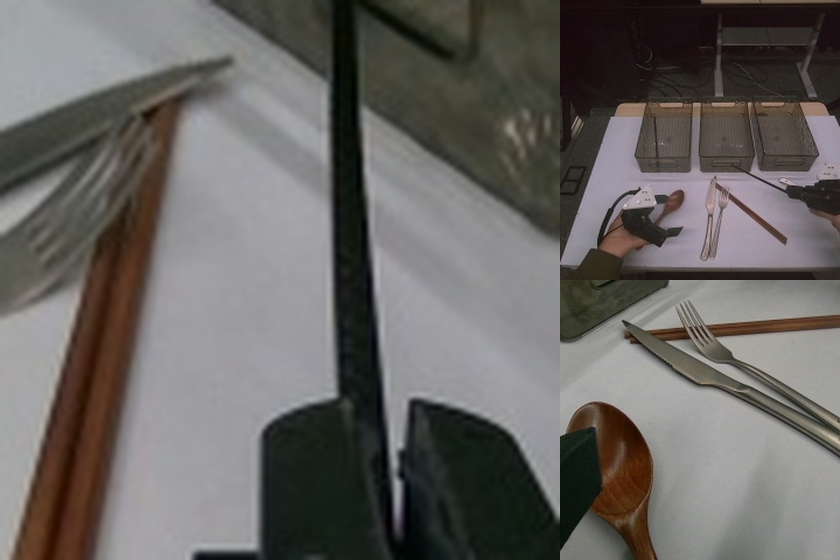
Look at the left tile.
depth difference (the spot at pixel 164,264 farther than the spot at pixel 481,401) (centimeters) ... 3.5
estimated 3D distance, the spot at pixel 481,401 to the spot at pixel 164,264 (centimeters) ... 8.2
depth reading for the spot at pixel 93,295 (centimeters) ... 24.9
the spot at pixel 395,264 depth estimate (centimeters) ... 25.2
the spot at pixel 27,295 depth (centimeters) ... 25.2
